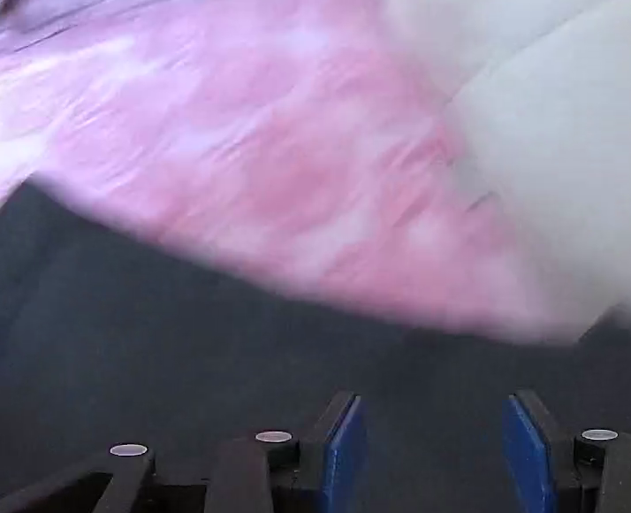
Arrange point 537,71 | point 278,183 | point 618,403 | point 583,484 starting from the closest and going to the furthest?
1. point 583,484
2. point 618,403
3. point 537,71
4. point 278,183

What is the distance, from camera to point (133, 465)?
0.284 ft

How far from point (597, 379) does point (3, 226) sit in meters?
0.280

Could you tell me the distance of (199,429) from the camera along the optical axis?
23.1cm

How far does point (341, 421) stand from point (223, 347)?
0.491 feet

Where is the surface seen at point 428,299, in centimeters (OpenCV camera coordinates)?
(6.0, 2.3, 34.7)

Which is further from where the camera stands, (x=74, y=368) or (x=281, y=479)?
(x=74, y=368)

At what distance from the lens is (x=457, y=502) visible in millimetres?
210

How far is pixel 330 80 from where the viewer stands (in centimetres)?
50.4

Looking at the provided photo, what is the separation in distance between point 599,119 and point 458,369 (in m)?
0.132

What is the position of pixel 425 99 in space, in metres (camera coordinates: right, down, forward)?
(0.080, -0.116, 0.469)

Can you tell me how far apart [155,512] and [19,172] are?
0.470 meters

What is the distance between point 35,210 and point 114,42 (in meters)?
0.364

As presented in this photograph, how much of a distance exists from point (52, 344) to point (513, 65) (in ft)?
0.902

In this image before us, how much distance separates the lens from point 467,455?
8.67 inches

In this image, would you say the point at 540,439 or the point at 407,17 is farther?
the point at 407,17

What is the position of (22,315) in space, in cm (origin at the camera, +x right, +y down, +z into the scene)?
(-13.1, 2.6, 27.0)

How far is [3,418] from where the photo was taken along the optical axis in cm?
23.9

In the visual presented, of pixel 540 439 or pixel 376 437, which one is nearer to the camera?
pixel 540 439

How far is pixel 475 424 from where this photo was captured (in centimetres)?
22.8

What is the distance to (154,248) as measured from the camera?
0.282 meters

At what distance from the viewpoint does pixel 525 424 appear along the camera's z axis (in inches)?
4.20

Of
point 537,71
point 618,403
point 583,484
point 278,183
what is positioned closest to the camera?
point 583,484
